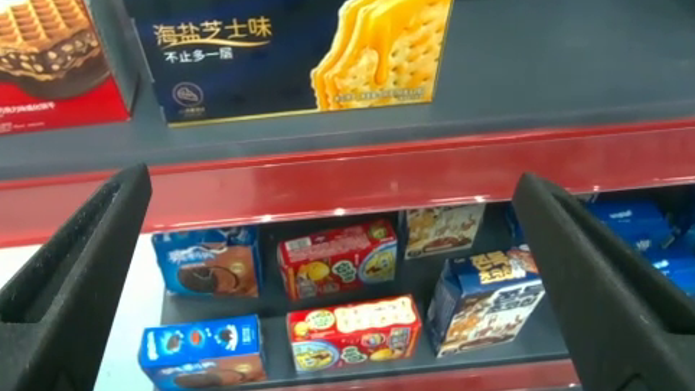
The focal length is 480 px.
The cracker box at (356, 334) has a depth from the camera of 20.6 in.
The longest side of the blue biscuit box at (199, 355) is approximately 5.0 in.
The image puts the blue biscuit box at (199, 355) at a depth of 19.4 in.
